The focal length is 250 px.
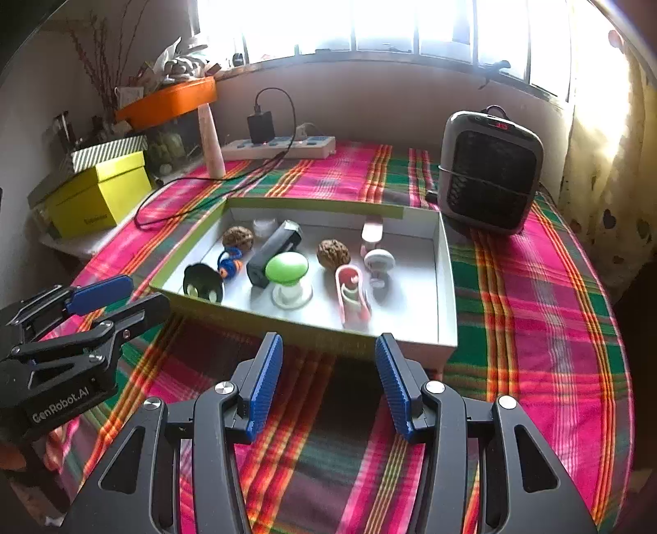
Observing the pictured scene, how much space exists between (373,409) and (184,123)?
673 millimetres

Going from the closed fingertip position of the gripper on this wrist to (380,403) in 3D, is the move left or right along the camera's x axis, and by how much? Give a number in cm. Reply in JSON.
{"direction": "right", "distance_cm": 3.3}

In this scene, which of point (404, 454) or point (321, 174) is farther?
point (321, 174)

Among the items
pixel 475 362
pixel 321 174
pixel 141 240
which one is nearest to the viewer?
pixel 475 362

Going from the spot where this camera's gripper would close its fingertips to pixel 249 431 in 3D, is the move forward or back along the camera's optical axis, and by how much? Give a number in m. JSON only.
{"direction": "back", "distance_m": 0.065}

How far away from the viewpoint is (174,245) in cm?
28.1

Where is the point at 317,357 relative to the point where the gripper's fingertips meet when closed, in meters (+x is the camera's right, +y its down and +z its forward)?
(-0.008, 0.021, 0.043)

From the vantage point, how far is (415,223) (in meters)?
0.242

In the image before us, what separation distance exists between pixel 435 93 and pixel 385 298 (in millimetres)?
503

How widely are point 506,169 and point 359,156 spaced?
295 millimetres

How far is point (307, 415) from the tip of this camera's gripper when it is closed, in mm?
56

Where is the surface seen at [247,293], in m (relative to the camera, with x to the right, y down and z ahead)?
(-0.070, 0.016, 0.215)

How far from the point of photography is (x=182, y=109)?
409 millimetres

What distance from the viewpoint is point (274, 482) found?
112 mm

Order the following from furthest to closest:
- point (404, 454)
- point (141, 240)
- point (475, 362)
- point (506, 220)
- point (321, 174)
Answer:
point (321, 174) > point (141, 240) > point (506, 220) > point (475, 362) > point (404, 454)

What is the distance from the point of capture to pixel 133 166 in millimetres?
372

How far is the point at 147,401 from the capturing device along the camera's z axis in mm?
62

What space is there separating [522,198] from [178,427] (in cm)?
32.4

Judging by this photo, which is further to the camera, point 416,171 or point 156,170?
point 156,170

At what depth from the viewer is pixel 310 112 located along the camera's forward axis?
517mm

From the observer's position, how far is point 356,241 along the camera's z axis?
254mm

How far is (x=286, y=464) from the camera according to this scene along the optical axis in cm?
12.1

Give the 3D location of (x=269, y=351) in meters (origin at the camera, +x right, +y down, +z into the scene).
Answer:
(-0.024, 0.033, 0.103)

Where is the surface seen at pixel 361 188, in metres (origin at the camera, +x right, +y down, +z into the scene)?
(0.048, -0.122, 0.336)

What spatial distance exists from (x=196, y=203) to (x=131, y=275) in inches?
6.27

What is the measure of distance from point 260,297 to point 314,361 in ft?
0.250

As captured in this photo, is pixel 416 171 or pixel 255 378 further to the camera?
pixel 416 171
